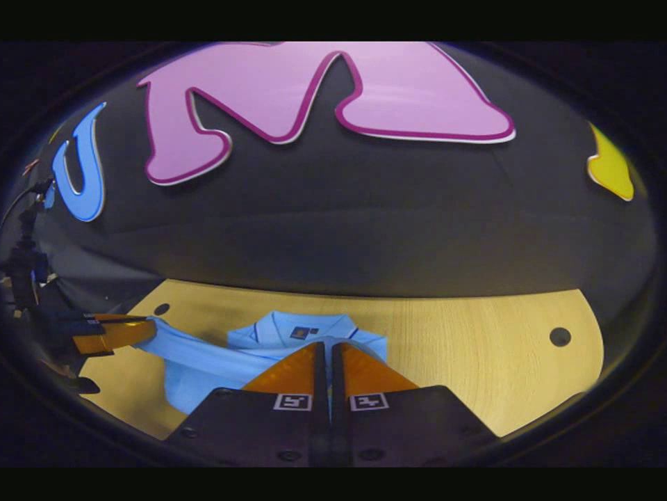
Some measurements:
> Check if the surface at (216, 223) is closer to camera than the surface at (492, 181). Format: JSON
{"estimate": false}
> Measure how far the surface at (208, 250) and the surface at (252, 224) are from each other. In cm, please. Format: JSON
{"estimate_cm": 13.5}
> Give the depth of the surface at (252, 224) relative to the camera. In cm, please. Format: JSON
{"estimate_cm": 26.0}
